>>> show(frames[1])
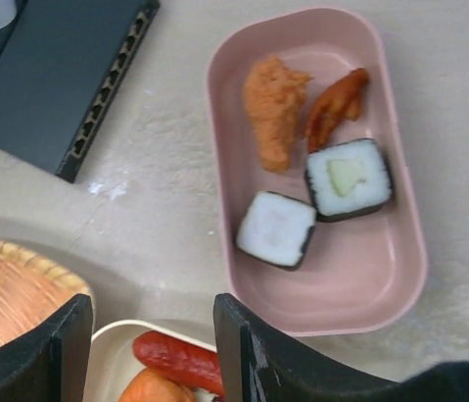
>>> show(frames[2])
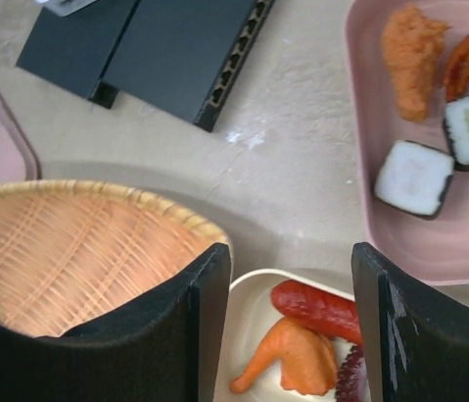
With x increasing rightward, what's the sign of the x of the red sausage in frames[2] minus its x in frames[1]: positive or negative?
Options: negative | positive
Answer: positive
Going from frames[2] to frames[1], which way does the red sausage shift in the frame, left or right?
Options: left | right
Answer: left
